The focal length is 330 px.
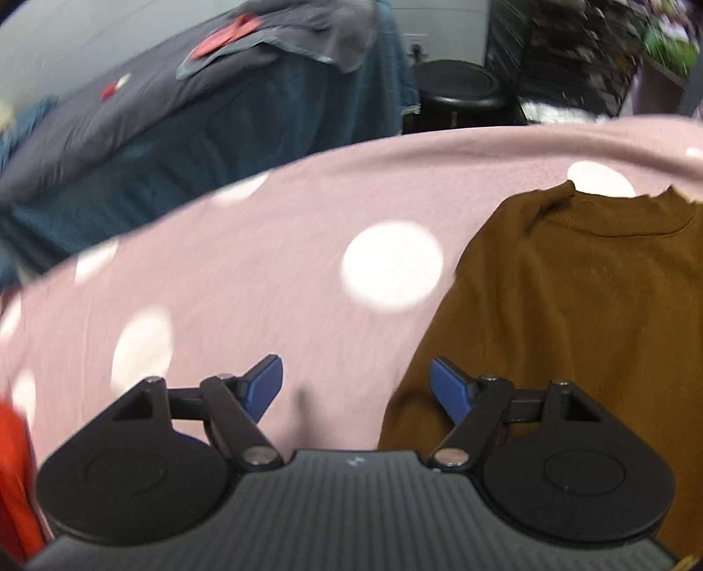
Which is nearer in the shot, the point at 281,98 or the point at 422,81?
the point at 281,98

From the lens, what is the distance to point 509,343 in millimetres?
175

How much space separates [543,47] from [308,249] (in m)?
0.821

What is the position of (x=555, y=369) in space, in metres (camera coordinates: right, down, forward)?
(0.114, 0.047, 0.158)

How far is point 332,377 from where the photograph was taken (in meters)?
0.198

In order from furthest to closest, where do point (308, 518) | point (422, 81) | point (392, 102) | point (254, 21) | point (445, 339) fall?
point (422, 81) > point (392, 102) > point (254, 21) > point (445, 339) > point (308, 518)

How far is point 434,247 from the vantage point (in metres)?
0.231

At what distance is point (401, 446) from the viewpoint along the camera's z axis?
0.156 meters

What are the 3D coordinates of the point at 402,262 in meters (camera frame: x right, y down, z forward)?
(0.033, -0.018, 0.229)

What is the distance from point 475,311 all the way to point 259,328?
0.469 feet

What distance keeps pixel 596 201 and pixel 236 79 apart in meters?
0.550

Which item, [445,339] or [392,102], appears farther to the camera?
[392,102]

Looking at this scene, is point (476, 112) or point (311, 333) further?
point (476, 112)

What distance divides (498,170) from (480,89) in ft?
2.264

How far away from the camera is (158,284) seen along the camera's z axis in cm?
25.2

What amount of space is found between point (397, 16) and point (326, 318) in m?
1.200

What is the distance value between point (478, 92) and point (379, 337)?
0.833m

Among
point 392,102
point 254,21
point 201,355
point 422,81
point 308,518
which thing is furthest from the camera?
point 422,81

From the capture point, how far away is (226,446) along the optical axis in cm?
6.4

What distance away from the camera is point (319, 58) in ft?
1.455

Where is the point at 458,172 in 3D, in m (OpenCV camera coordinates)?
(0.089, -0.099, 0.259)

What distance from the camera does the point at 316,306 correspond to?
0.222 meters

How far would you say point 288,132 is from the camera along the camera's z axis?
571 mm
